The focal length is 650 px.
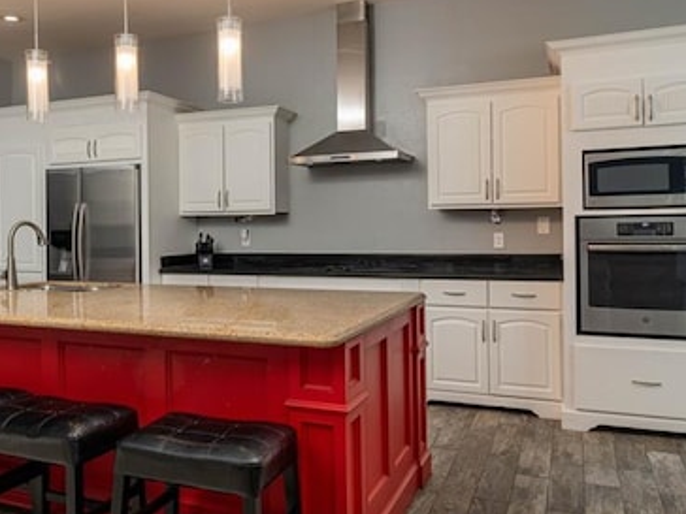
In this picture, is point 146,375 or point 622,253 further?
point 622,253

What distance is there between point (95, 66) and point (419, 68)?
296 cm

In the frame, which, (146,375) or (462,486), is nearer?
(146,375)

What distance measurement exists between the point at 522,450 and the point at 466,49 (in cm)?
275

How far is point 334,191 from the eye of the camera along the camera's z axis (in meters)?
5.07

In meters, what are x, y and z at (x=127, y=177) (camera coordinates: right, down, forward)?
(-1.64, -0.60, 4.71)

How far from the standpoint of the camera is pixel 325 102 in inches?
199

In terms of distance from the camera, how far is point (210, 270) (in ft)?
16.0

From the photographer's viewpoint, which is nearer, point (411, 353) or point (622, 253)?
point (411, 353)

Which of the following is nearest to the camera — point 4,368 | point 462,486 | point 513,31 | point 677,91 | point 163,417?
point 163,417

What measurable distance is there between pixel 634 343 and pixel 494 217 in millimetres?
1251

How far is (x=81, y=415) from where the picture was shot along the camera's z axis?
2.06 m

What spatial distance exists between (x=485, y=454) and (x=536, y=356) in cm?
88

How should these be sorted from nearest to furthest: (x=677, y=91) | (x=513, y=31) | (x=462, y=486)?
(x=462, y=486), (x=677, y=91), (x=513, y=31)

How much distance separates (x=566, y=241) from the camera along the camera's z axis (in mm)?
3983

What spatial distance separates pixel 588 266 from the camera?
3932 millimetres

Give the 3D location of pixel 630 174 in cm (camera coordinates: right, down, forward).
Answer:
(159, -47, 382)

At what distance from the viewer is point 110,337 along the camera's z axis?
7.81 feet

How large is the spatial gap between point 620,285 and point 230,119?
2.90 meters

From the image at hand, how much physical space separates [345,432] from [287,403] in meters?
0.21

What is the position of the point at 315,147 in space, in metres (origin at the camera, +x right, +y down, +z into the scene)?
(-0.21, -0.81, 4.73)

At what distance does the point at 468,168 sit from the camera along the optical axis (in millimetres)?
4416

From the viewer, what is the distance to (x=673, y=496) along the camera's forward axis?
10.1 feet
